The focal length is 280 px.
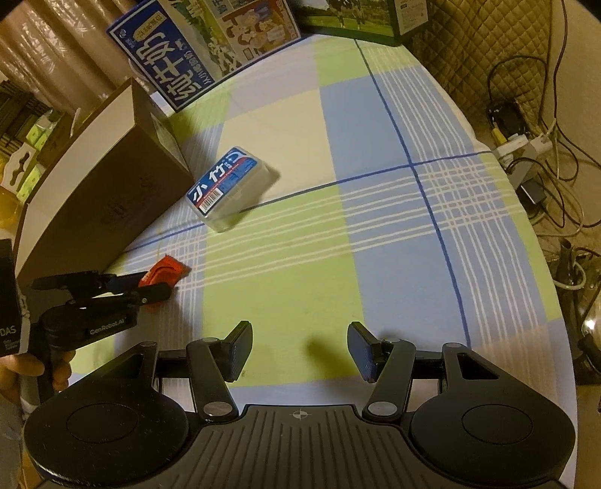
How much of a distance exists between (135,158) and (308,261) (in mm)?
221

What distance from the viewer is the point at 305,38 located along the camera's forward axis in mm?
417

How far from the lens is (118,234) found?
0.32m

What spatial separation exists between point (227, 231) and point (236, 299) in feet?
0.25

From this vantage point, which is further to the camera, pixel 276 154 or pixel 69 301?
pixel 276 154

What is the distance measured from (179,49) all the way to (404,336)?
1.700 feet

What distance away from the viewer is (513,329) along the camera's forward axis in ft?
0.54

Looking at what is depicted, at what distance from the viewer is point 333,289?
22.7cm

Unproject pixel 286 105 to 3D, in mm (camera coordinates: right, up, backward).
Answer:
(-19, 210, -341)

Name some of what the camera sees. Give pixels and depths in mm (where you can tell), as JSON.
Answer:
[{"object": "blue-label box", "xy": [227, 188], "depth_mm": 269}, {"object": "power strip", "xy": [523, 144]}]

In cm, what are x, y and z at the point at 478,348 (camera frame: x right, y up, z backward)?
(13.1, -6.5, -17.0)

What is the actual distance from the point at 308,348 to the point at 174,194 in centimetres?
25.2

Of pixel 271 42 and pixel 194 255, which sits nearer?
pixel 194 255

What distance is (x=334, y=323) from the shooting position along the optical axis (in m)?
0.22

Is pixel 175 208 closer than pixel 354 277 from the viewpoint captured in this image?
No

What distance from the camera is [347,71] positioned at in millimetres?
335

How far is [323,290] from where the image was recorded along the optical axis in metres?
0.23

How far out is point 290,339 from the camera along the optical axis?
223 millimetres
